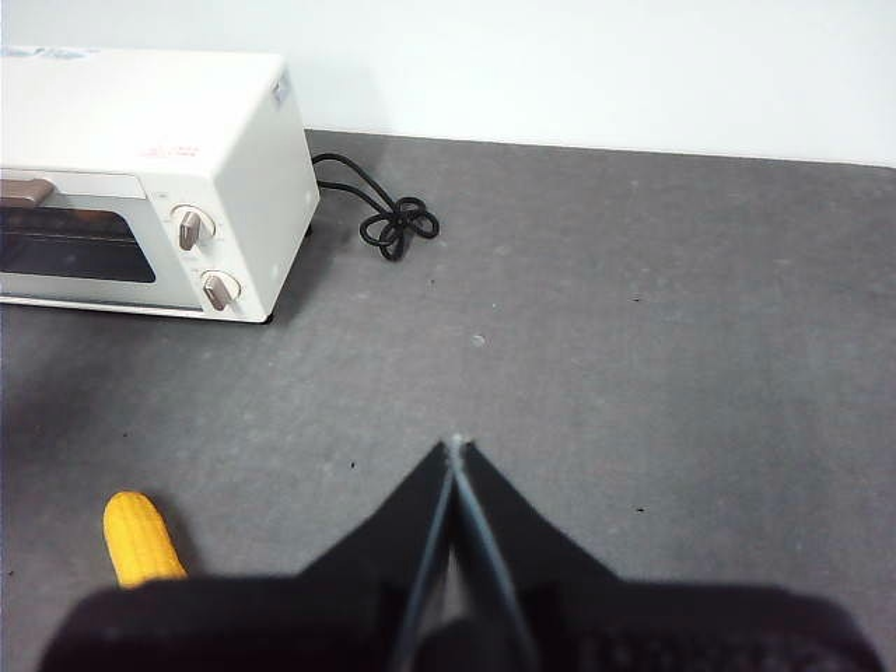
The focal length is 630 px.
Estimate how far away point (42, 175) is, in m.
0.52
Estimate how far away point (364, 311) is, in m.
0.68
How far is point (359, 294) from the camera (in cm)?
69.4
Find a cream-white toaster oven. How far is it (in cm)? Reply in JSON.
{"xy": [153, 182], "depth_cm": 50.9}
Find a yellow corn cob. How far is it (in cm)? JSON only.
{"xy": [142, 538], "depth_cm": 47.8}
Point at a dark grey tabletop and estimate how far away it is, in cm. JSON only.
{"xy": [629, 364], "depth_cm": 62.5}
